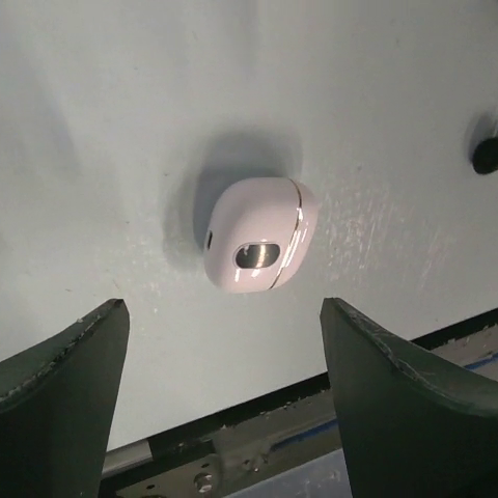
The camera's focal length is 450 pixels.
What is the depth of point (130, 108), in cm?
14.7
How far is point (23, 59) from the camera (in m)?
0.126
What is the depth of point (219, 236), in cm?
17.5
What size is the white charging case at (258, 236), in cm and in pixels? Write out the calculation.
Real span ≈ 5.2 cm
Edge pixels: (242, 293), (275, 177)
Apparent span = √((275 - 242)² + (293 - 177)²) = 121 px
